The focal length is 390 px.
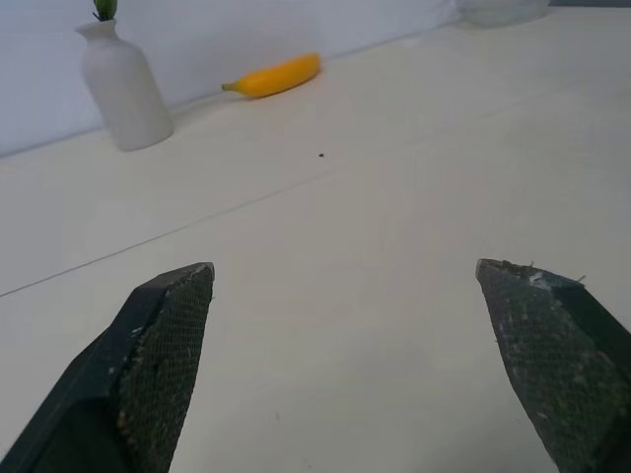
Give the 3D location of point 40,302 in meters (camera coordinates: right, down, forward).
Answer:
(-0.196, 0.046, 0.273)

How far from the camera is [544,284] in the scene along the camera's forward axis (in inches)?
2.93

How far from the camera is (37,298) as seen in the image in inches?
10.92

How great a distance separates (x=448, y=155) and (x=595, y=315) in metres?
0.282

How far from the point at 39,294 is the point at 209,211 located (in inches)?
5.42

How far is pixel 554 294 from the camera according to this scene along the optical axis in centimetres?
7.1

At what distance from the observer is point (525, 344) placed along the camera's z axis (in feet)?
0.261

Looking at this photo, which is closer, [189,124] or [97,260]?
[97,260]

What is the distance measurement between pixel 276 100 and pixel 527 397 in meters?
0.552

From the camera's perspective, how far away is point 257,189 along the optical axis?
1.134 ft

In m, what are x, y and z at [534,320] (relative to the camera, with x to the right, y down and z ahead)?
(0.043, 0.016, 0.076)

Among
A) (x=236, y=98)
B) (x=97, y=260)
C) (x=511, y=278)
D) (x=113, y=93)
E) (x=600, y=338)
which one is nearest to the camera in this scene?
(x=600, y=338)

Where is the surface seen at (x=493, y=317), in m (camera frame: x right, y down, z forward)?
(0.043, 0.020, 0.094)

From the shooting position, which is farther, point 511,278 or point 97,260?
point 97,260

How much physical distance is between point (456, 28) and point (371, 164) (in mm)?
567

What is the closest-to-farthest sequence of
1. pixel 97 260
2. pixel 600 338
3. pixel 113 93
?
pixel 600 338 → pixel 97 260 → pixel 113 93

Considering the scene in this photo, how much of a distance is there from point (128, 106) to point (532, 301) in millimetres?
527

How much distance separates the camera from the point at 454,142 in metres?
0.345

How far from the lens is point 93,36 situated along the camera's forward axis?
44.4cm

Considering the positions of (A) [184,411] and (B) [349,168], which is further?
(B) [349,168]

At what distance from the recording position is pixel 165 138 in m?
0.521

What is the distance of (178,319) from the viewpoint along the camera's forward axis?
0.078m

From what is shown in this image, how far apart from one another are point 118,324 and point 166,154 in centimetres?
45.1
